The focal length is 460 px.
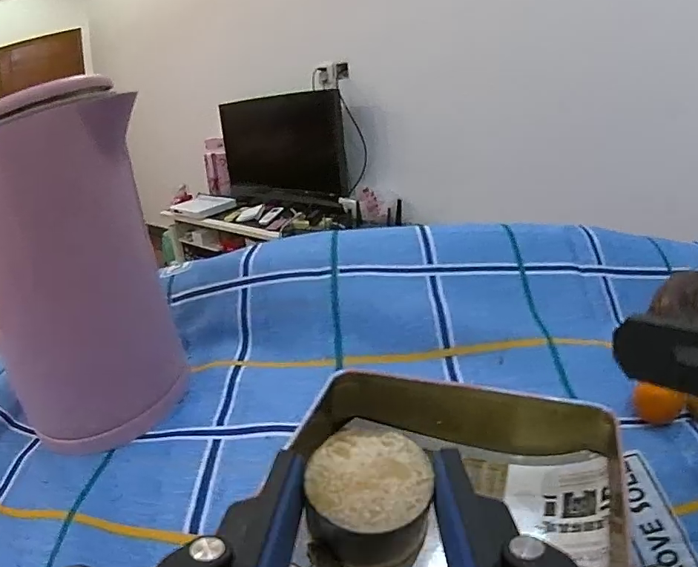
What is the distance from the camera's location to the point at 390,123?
1.681 metres

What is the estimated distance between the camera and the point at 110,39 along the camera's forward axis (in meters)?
3.002

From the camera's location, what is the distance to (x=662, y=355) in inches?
3.84

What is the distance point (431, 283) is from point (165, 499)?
0.818 feet

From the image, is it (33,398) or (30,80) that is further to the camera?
(30,80)

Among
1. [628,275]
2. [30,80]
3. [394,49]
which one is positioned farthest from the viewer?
[30,80]

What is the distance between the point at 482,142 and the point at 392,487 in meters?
1.526

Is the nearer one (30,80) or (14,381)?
(14,381)

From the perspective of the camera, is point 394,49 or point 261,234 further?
point 261,234

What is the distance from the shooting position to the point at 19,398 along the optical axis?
0.248m

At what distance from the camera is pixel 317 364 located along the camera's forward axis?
32.9 centimetres

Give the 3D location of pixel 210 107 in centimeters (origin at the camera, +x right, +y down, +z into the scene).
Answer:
(-79.5, -103.3, 240.0)

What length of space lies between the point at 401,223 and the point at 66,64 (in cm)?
370.0

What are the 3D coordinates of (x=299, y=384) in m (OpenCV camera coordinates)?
(-0.035, 0.069, 0.305)

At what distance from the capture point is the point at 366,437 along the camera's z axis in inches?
4.87

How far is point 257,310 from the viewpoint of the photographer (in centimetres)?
36.6

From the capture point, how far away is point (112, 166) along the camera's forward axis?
0.783ft

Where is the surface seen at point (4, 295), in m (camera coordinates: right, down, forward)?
(-0.206, -0.002, 0.214)

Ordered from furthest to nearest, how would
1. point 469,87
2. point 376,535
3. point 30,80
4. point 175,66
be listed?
point 30,80, point 175,66, point 469,87, point 376,535

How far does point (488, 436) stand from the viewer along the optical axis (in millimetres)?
226

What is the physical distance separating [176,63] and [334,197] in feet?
5.317

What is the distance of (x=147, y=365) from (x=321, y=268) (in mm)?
161

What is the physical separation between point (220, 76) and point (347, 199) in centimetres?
115.9
